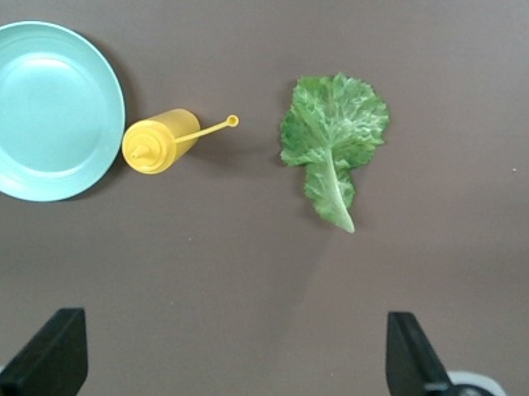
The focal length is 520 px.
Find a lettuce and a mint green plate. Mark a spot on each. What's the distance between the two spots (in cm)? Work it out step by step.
Lettuce: pixel (334, 122), depth ≈ 56.4 cm
Mint green plate: pixel (35, 94), depth ≈ 57.9 cm
Difference in the image plane ≈ 33.9 cm
Depth difference = 57.9 - 56.4 = 1.5 cm
Total distance = √(difference in the image plane² + depth difference²) = √(33.9² + 1.5²) = 33.9 cm
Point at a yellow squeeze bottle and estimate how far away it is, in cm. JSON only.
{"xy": [158, 141], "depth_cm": 43.8}
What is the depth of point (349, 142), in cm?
56.8
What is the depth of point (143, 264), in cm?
60.8
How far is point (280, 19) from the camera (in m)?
0.568
